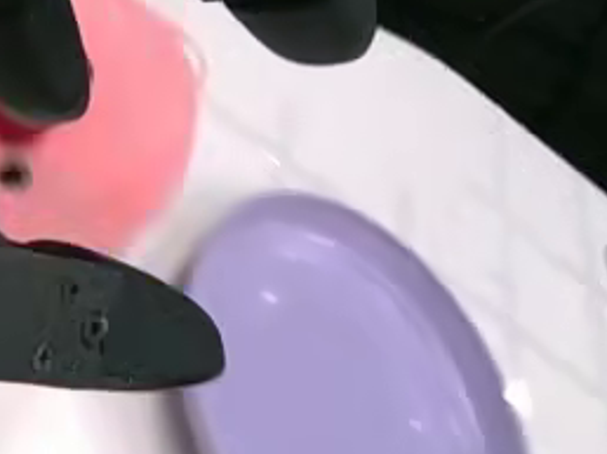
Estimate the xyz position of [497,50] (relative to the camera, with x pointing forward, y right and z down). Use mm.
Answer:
(997, 203, -188)

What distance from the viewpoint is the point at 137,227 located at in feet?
1.041

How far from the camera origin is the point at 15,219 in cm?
28.2

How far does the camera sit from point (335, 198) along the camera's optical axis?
1.712 ft

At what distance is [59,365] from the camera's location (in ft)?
0.354

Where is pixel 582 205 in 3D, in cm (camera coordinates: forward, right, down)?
(74.5, 21.1, -1.9)

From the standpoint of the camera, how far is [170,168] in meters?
0.319

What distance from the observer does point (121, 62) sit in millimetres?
294

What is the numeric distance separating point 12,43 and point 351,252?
35.8 cm

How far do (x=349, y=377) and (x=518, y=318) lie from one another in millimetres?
180

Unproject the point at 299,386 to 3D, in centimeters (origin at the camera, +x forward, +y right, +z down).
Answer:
(42.8, -0.3, 6.9)

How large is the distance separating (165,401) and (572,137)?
80.1 cm

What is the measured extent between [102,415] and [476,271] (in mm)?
300

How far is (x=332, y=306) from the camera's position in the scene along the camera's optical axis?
470 millimetres

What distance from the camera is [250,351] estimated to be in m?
0.416

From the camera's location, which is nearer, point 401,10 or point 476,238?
point 476,238

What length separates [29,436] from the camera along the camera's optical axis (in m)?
0.325

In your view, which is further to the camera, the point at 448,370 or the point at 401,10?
the point at 401,10

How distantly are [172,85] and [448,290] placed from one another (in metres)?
0.236

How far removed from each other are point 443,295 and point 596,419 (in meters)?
0.160
